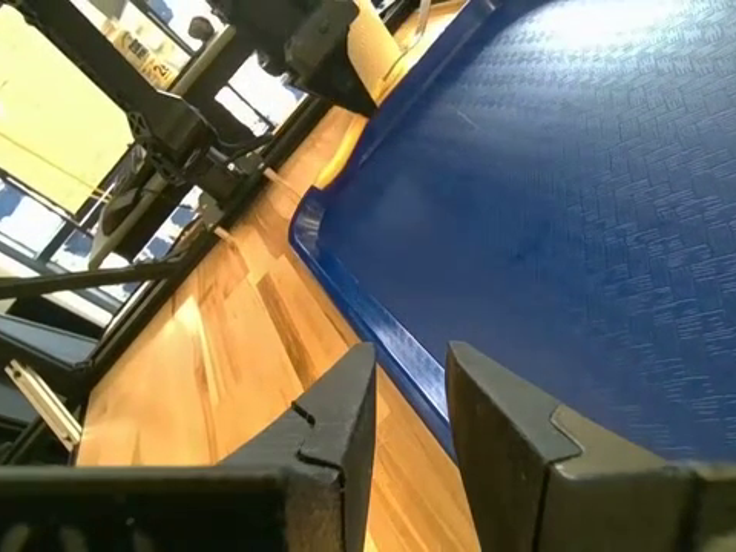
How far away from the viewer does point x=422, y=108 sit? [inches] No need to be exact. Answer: 19 in
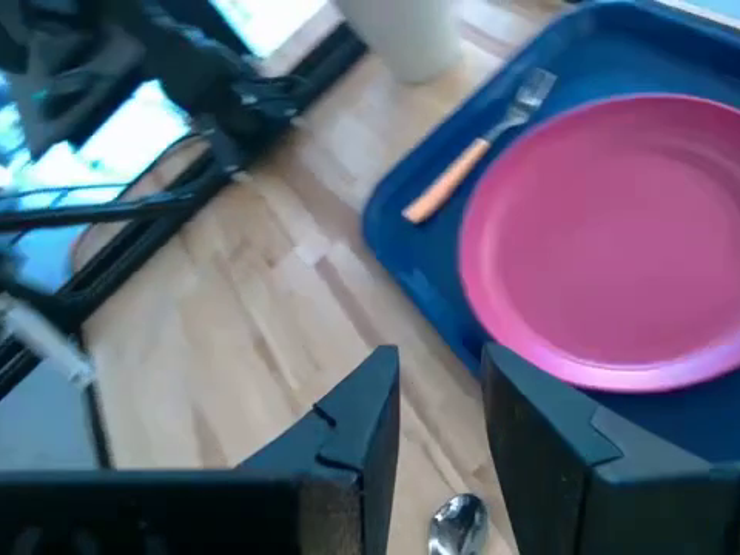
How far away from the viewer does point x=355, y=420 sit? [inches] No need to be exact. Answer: 3 in
